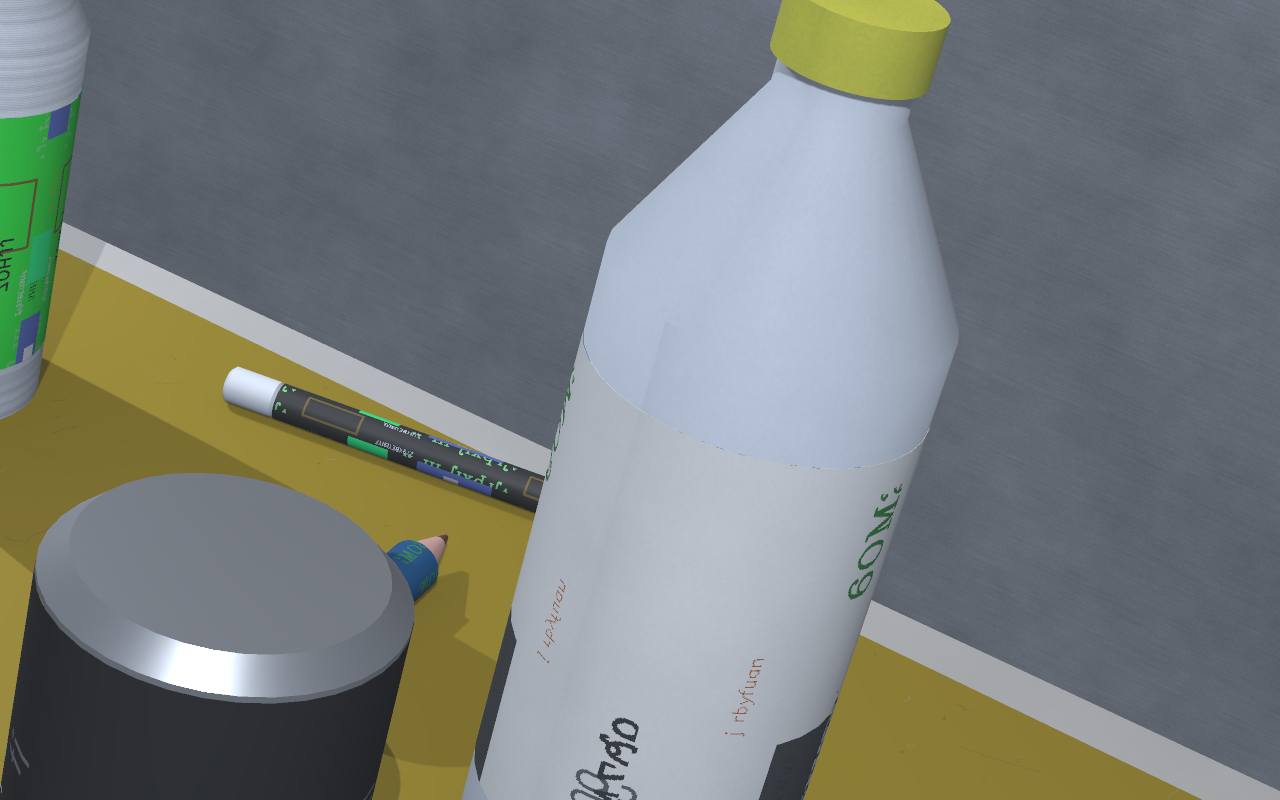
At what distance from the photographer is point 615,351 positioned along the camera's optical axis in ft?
1.519

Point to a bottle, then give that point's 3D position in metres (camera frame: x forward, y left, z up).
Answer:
(734,440), at (0.453, -0.017, -0.007)

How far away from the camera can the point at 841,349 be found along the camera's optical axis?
0.447m

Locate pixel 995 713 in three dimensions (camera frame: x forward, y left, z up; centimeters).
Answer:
(61.6, -8.7, -7.7)

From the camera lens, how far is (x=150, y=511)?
355mm

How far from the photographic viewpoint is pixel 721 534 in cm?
46.2

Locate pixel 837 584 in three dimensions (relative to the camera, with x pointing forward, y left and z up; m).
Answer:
(0.475, -0.037, -0.035)

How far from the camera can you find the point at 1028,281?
967mm

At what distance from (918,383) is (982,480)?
0.553 metres

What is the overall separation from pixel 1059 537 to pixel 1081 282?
107 millimetres

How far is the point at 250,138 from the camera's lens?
110.6 centimetres

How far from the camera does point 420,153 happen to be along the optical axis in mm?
1069

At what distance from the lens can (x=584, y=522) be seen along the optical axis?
18.73 inches

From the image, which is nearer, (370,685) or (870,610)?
(370,685)

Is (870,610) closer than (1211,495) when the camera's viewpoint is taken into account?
Yes

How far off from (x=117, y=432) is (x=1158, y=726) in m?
0.519

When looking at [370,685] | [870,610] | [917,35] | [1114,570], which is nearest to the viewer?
[370,685]

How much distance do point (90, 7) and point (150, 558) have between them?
81.9 centimetres
